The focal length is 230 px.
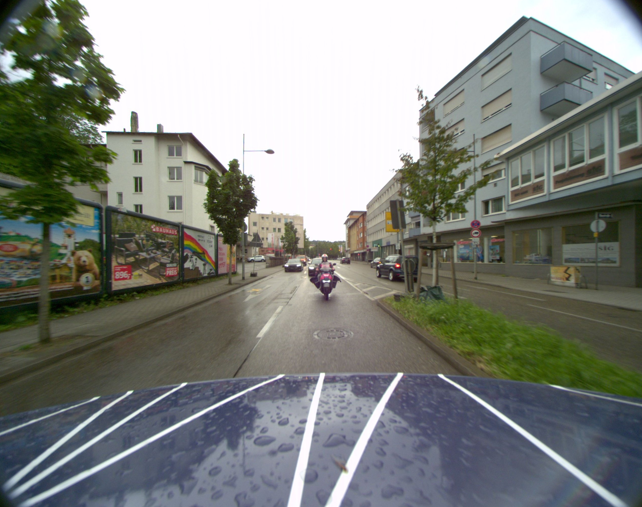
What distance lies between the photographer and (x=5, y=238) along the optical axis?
16.3ft

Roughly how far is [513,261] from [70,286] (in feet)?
74.6

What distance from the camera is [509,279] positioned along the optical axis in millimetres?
15970

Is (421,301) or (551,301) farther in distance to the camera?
(551,301)

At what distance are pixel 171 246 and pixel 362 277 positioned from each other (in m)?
12.5

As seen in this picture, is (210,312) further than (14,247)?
Yes

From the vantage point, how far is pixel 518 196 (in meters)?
15.9

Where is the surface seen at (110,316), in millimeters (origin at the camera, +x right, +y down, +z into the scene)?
(-5826, 1753, 6393)

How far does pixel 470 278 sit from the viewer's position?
16823 mm

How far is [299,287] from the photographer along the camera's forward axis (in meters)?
12.8

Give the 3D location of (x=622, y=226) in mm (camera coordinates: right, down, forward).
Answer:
(15207, -1362, 11504)

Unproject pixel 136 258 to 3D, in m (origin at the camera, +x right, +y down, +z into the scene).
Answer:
(-6.68, 0.19, 8.40)

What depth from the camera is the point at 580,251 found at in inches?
510

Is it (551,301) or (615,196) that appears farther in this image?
(615,196)

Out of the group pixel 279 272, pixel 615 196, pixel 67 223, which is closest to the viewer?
pixel 67 223

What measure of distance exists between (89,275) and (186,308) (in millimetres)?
2667

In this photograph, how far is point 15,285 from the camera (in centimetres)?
510

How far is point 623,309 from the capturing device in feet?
24.8

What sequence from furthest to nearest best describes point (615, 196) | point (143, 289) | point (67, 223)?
point (615, 196) > point (143, 289) > point (67, 223)

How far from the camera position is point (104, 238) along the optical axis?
23.4 feet

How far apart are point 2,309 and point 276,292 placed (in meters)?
7.84

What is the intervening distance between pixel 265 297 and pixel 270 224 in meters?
67.6

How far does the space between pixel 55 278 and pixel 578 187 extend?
71.0 ft
